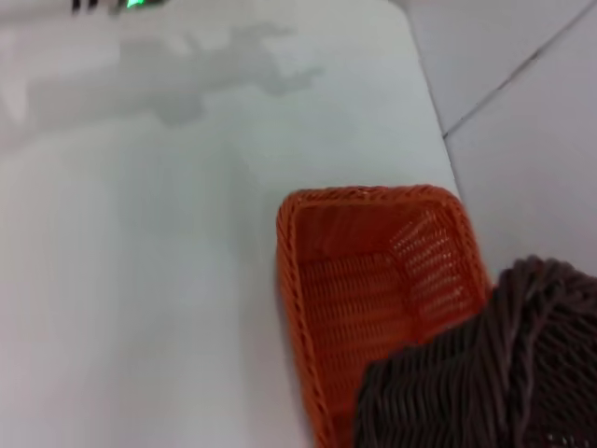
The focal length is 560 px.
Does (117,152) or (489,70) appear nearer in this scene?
(117,152)

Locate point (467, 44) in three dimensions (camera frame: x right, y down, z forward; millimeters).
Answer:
(199, -221, 695)

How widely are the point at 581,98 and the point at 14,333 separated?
55.5cm

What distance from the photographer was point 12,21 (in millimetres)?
495

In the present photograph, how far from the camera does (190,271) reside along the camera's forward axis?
18.81 inches

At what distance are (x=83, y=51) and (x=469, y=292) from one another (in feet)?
1.36

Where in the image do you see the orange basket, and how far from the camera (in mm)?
(373, 281), 559 mm

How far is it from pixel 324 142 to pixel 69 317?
0.31m

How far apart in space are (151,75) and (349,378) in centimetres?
33.6

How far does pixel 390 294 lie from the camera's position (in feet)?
1.85

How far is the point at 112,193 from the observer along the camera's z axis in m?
0.47

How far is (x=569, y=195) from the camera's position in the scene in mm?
585

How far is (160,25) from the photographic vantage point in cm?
56.5

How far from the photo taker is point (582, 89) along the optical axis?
576mm

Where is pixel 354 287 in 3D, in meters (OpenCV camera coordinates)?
(0.048, 0.061, 0.547)

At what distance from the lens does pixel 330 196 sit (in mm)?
482

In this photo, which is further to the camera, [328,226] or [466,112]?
[466,112]

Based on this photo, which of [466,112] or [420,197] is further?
[466,112]
